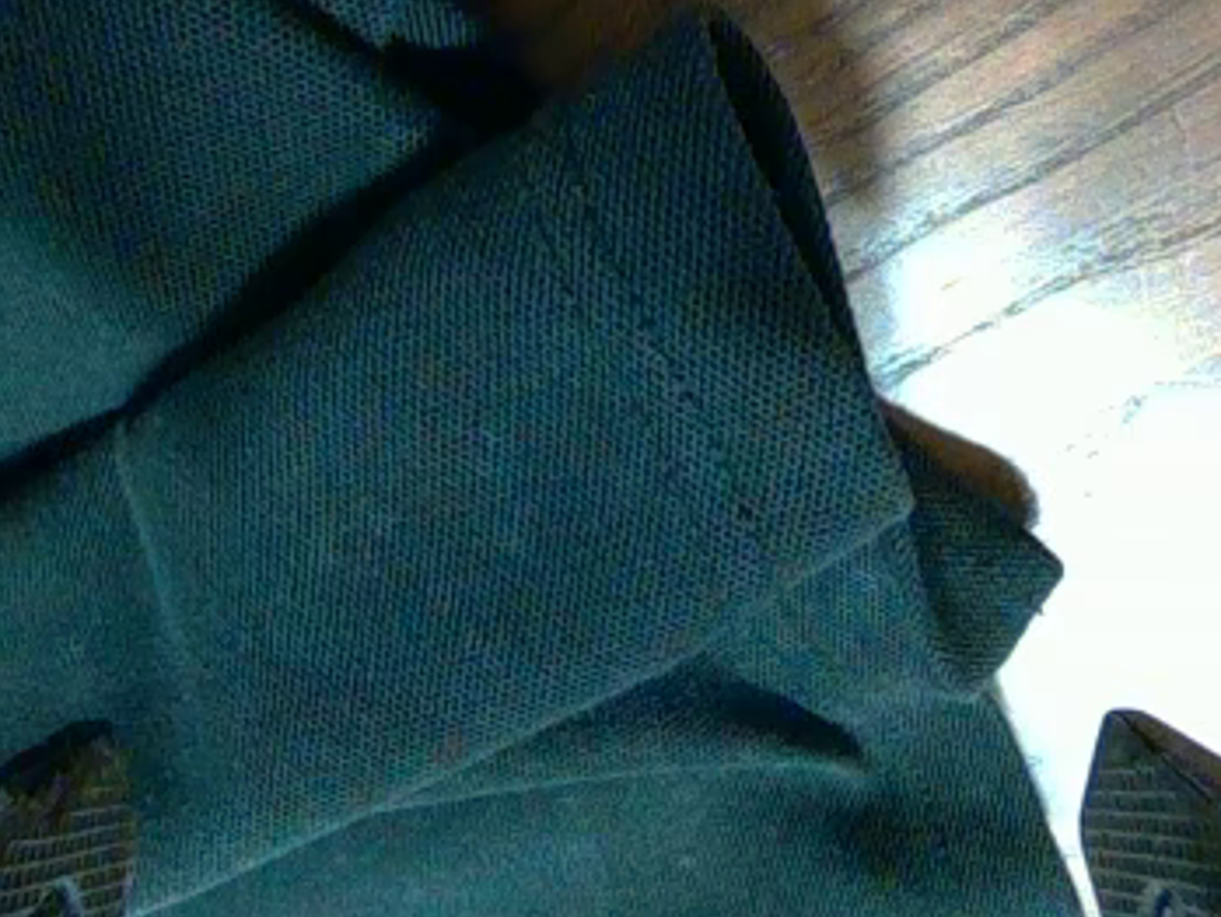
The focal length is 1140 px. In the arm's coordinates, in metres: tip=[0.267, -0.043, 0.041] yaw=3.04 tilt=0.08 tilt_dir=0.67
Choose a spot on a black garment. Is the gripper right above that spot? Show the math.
Black garment: pixel (201, 386)
Where the gripper would land: (610, 651)
Error right in the picture ≈ -0.043 m
Error up in the picture ≈ 0.020 m
Picture right, in the arm's axes = (cos(yaw), sin(yaw)) = (cos(3.04), sin(3.04)) = (-0.995, 0.101)
Picture up, in the arm's axes = (-sin(yaw), cos(yaw)) = (-0.101, -0.995)
Move = error right × picture right + error up × picture up = -0.043 × (-0.995, 0.101) + 0.020 × (-0.101, -0.995) = (0.041, -0.024) m
New position = tip + move = (0.267, -0.043) + (0.041, -0.024) = (0.308, -0.067) m
Distance to move = √(0.041² + (-0.024)²) = 0.048 m
Lined up (within 0.02 m)? 0.048 ≥ 0.02, so no
